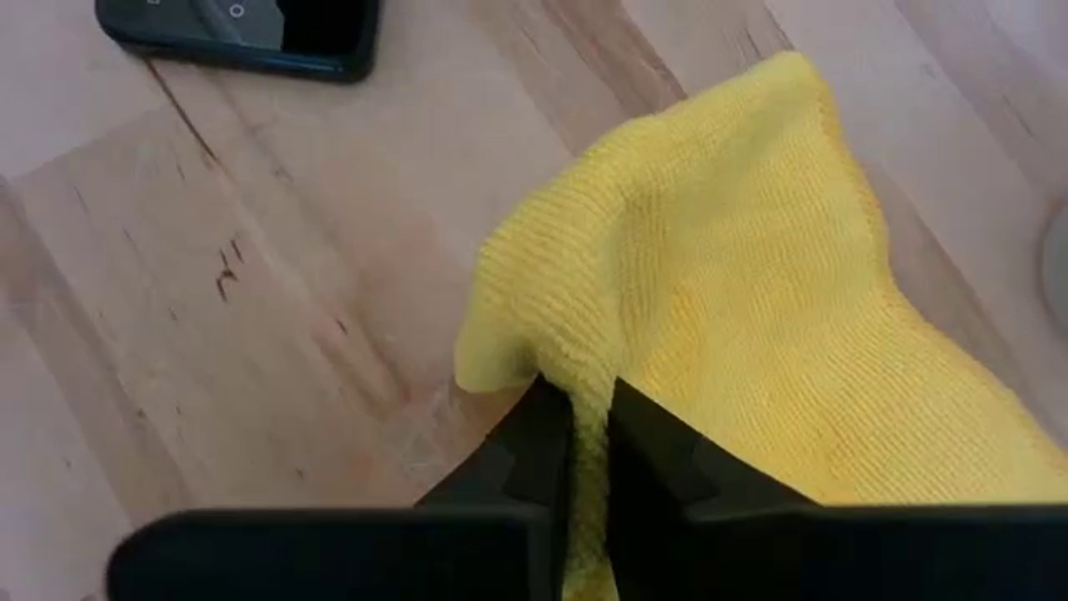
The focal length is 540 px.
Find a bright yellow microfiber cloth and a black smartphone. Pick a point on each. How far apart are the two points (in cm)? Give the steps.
Bright yellow microfiber cloth: pixel (685, 274), depth ≈ 14.3 cm
Black smartphone: pixel (291, 35), depth ≈ 15.3 cm
Difference across the image ≈ 12.9 cm
Depth difference = 15.3 - 14.3 = 1.0 cm
Distance = √(difference across the image² + depth difference²) = √(12.9² + 1.0²) = 12.9 cm
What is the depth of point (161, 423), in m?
0.137
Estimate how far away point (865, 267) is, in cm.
15.5
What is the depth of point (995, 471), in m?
0.143
